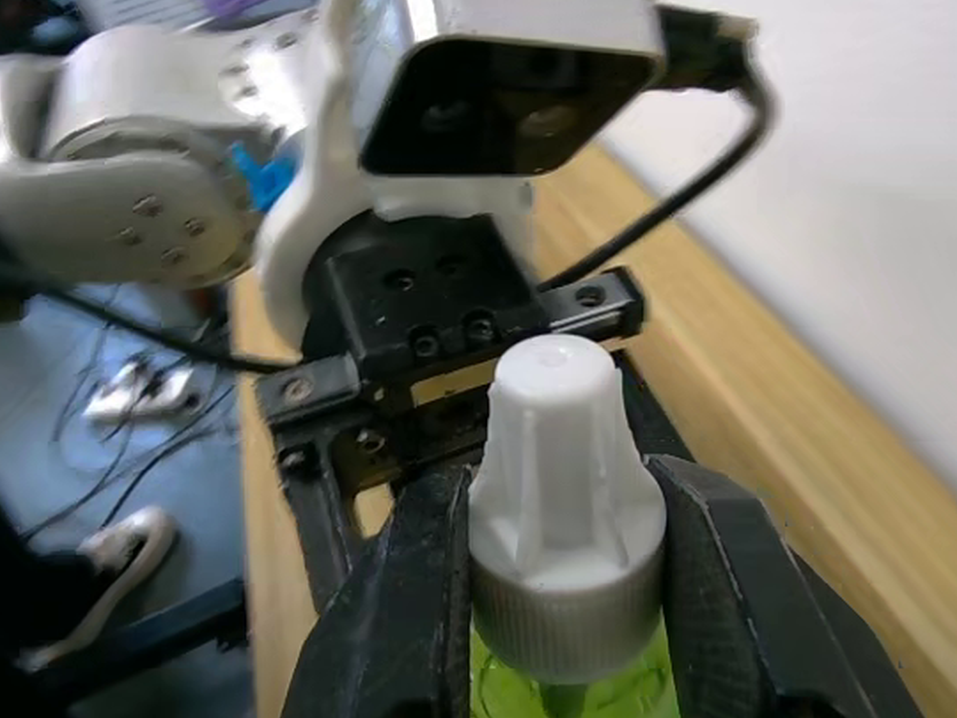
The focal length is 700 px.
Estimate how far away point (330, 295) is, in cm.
14.6
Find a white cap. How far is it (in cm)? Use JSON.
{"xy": [566, 502], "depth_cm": 8.0}
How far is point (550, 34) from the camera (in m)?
0.100
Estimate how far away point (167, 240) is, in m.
0.189
